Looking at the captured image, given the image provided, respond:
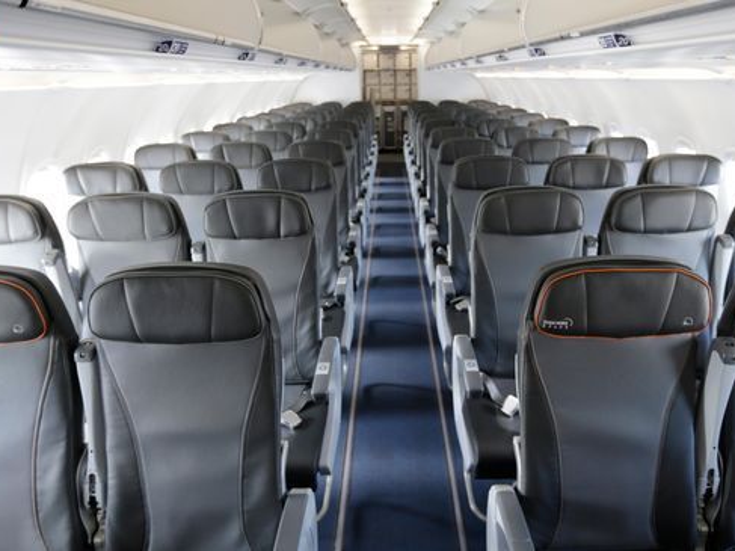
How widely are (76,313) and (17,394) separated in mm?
2099

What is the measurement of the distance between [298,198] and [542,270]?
6.60ft

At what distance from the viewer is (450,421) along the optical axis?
481cm

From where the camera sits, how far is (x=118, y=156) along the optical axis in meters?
9.54

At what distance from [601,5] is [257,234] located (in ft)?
8.79

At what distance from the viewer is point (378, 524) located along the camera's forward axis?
3.75 metres

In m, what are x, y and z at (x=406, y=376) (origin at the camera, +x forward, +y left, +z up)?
(5.56, -0.30, -0.78)

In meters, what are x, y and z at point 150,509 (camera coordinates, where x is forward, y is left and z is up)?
(2.40, 0.71, -0.76)

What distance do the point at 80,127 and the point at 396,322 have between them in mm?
4018

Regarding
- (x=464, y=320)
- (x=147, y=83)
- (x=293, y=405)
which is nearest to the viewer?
(x=293, y=405)

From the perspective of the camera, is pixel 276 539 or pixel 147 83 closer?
pixel 276 539

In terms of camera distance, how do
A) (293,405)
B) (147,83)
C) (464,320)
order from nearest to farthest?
(293,405)
(464,320)
(147,83)

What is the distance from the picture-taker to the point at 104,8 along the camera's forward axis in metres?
3.31

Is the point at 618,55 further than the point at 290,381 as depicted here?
Yes

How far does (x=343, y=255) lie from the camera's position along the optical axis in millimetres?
6395

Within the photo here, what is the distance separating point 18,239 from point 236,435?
2.32 metres

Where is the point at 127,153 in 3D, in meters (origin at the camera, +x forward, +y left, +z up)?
(9.89, 3.21, 1.64)

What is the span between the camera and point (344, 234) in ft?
23.4

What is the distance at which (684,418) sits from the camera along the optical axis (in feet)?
7.49

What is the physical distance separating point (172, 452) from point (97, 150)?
694cm

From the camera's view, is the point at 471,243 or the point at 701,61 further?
the point at 701,61

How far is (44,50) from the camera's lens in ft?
10.8

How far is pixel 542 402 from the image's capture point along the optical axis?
91.2 inches
